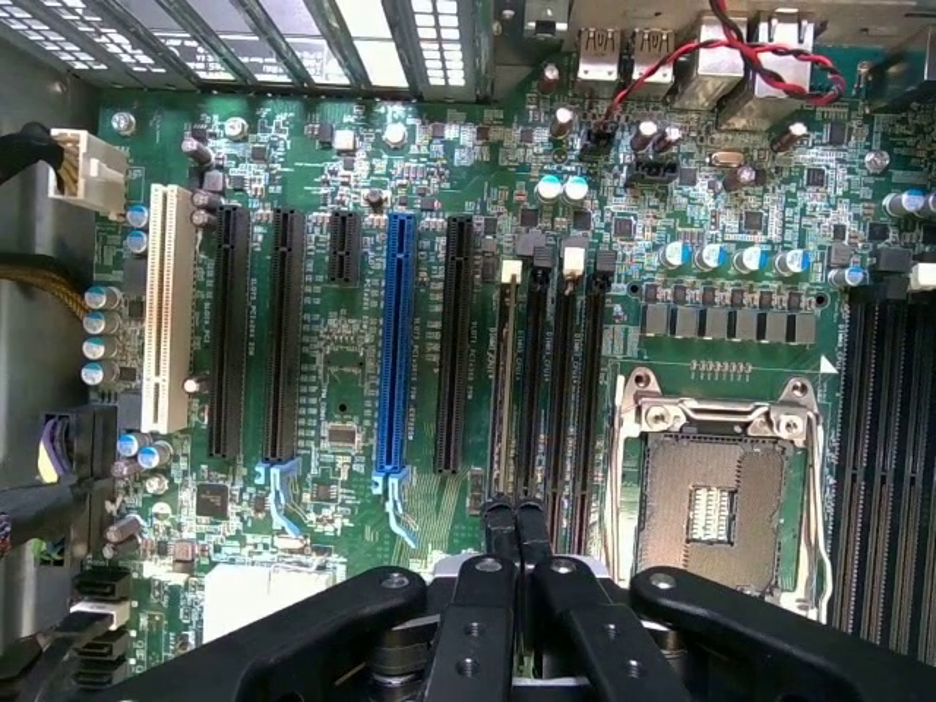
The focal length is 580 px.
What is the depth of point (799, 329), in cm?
19.6
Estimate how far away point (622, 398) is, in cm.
20.3
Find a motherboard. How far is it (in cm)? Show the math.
Pixel: (391, 315)
Edge pixels: (90, 383), (848, 327)
Size in pixels = sqrt((848 - 90)**2 + (383 - 327)**2) = 760 px
Physical size ~ 27.0 cm
Depth = focal length * physical size / size in pixels = 580 * 27.0 / 760 = 20.6 cm
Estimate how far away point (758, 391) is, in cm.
20.4
